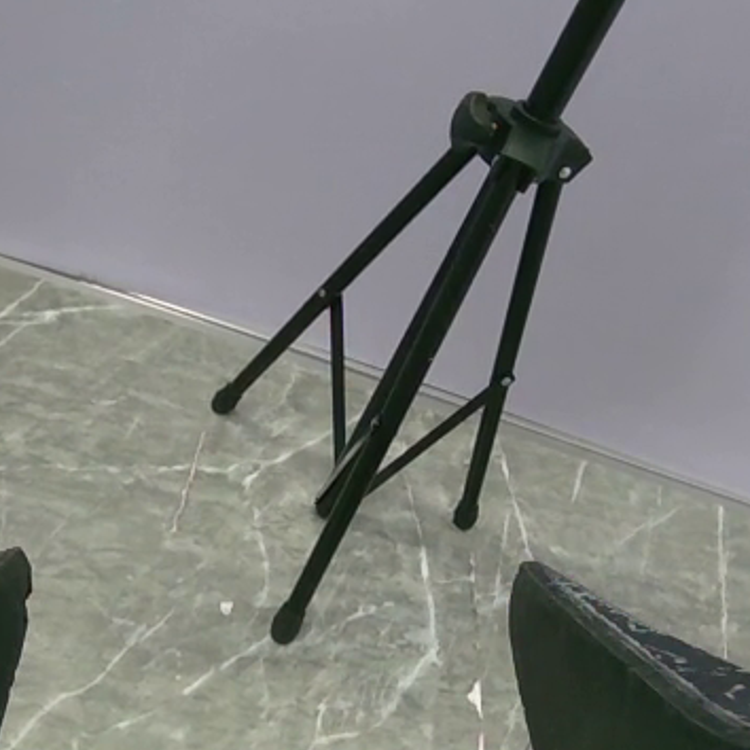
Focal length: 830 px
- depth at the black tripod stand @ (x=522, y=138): 39 cm
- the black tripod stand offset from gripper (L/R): 11 cm to the right
